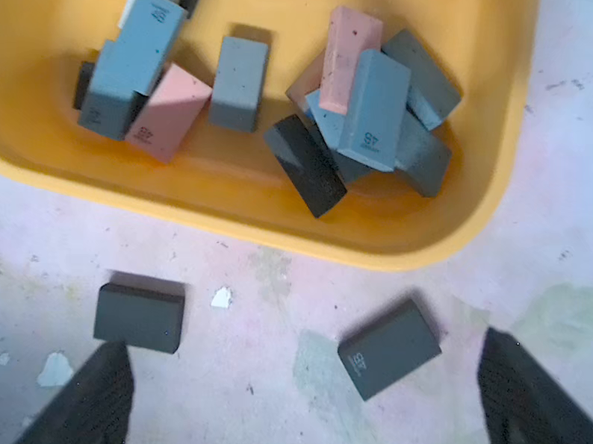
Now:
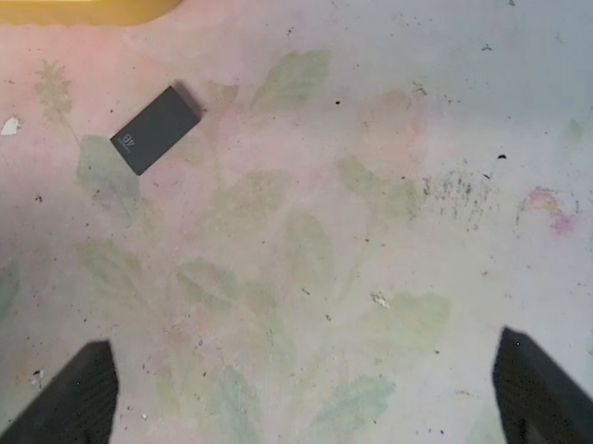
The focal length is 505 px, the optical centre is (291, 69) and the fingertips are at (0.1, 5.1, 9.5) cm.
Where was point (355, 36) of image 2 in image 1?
out of view
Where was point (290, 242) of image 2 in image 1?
out of view
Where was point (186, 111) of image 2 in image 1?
[427, 334]
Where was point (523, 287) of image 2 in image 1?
out of view
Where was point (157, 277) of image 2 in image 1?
out of view
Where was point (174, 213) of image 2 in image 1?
out of view
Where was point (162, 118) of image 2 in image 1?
[401, 343]
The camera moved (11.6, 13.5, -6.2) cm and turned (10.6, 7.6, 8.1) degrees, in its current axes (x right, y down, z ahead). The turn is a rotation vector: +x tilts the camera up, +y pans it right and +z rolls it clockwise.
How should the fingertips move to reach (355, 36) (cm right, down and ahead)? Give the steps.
Match in image 1: out of view, so can't triangulate
Estimated depth ≈ 30.5 cm
Right of the camera ≈ 3.9 cm
Down from the camera ≈ -1.8 cm
From the fingertips = (right, down, depth) - fingertips = (3.9, -1.8, 30.5) - (0.1, 5.1, 9.5) = (3.8, -6.9, 21.0) cm
Between the fingers? no
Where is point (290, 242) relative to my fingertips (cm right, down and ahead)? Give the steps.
Match in image 1: out of view, so can't triangulate
Estimated depth ≈ 27.6 cm
Right of the camera ≈ 0.0 cm
Down from the camera ≈ 8.8 cm
From the fingertips = (right, down, depth) - fingertips = (0.0, 8.8, 27.6) - (0.1, 5.1, 9.5) = (-0.1, 3.7, 18.1) cm
Between the fingers? no
